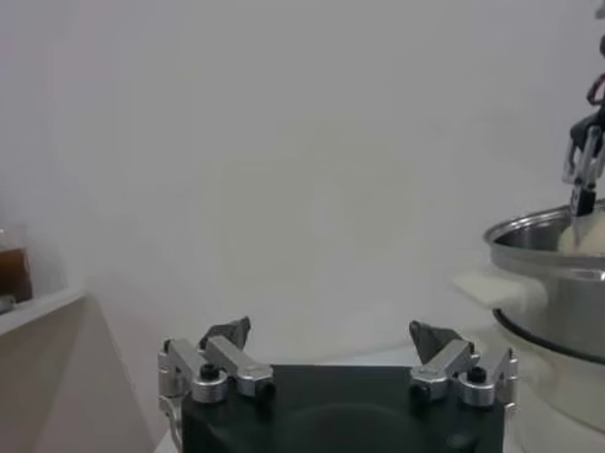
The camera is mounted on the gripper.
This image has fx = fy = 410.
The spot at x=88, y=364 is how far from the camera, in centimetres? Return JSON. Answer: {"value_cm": 72.8}
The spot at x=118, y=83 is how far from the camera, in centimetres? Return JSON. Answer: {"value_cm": 66.4}
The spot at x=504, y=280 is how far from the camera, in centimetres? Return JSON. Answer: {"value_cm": 31.3}
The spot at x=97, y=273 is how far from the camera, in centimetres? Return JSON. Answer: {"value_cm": 70.5}
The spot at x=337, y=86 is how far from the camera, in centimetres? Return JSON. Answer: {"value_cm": 64.6}
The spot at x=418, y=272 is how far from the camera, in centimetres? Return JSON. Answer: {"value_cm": 67.6}
